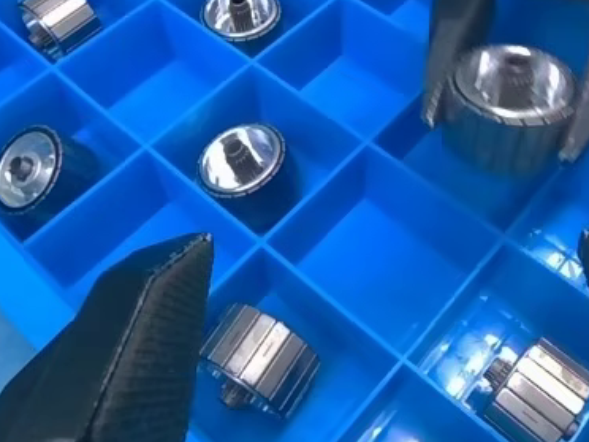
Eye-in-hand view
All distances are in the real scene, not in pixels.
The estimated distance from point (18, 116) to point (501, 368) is 8 inches.
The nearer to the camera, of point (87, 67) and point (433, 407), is point (433, 407).
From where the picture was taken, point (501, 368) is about 8 inches away.
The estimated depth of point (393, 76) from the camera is 10 inches.
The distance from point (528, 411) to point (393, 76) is 6 inches.
